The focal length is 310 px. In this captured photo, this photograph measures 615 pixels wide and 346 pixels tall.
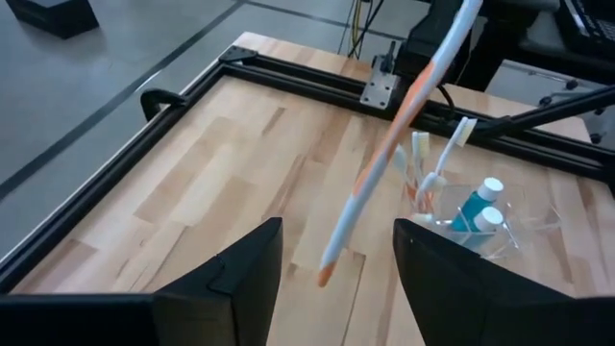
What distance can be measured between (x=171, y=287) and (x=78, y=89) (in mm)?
2291

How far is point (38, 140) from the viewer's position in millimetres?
1565

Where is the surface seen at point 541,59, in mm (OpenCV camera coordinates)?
(526, -266, 701)

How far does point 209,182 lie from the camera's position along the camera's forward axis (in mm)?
452

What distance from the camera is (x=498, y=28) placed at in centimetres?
70.4

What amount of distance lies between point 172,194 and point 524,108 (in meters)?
0.684

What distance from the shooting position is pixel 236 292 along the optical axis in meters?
0.061

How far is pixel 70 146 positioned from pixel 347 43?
195.7cm

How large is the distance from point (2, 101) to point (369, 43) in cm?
240.5

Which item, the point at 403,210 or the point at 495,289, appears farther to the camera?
the point at 403,210

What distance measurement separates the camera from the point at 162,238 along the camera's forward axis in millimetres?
389

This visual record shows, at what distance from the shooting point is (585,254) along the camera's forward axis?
42.8 centimetres

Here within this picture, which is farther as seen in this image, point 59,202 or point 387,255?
point 59,202

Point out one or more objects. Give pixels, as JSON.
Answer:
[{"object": "thin orange-and-white toothbrush", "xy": [387, 144]}]

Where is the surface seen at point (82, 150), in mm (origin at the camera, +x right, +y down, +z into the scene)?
(-1148, -128, 1551)

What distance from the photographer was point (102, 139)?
1603 millimetres

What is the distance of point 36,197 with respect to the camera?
4.471ft

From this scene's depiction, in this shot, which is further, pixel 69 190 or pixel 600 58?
pixel 69 190
